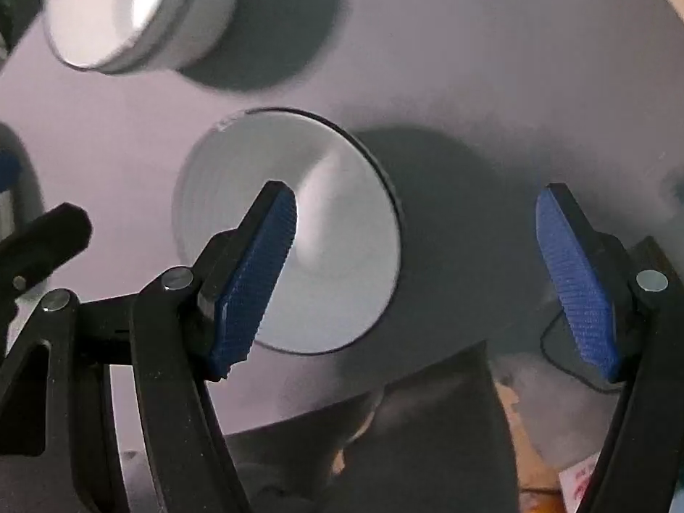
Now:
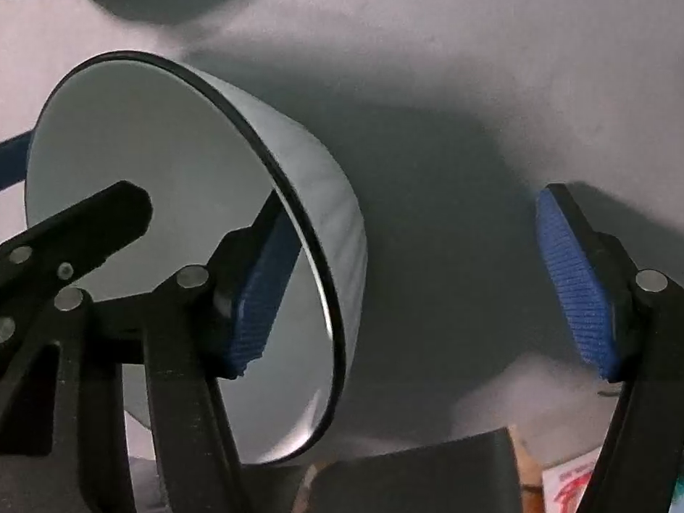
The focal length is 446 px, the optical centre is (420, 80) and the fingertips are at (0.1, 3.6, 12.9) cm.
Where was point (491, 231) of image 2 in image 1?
[486, 219]
